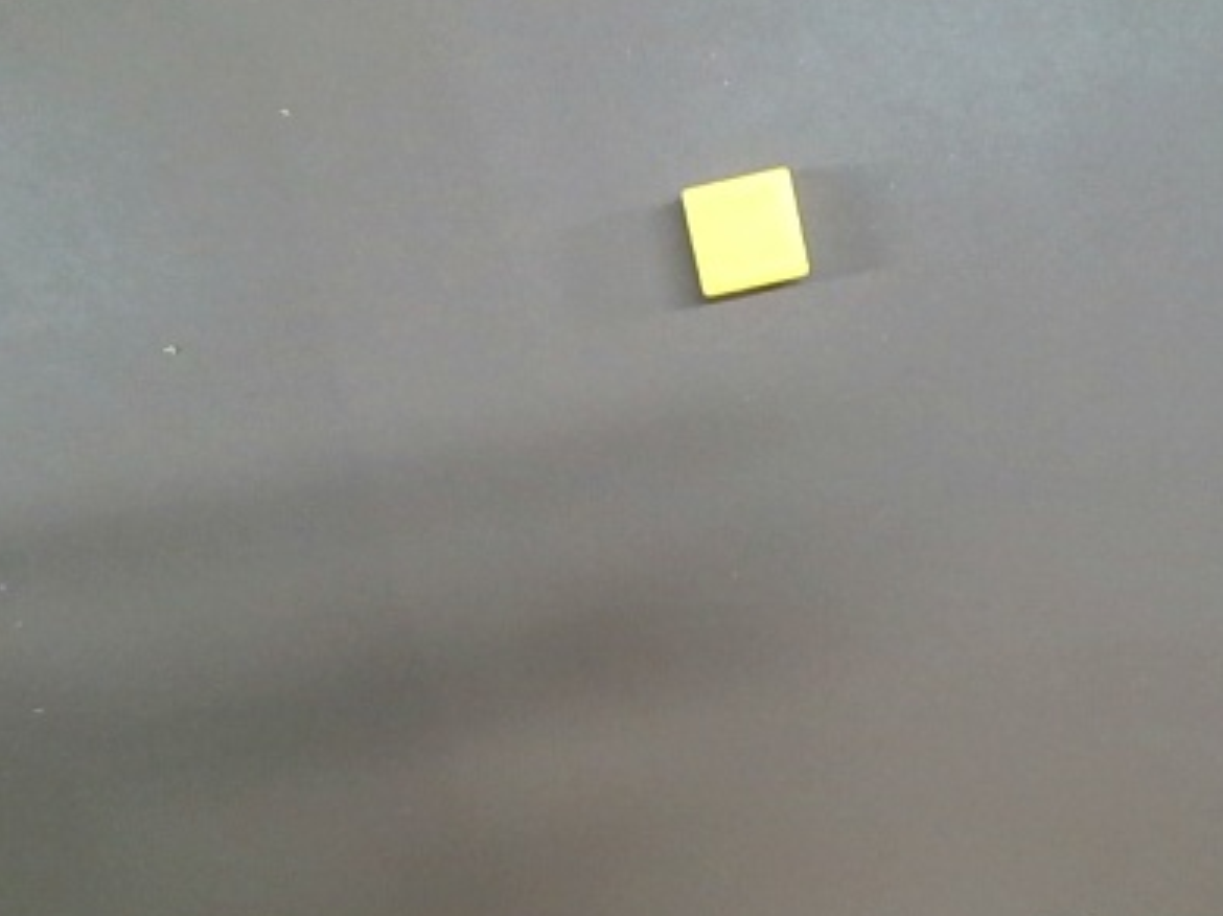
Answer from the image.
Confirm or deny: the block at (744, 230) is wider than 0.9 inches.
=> Yes
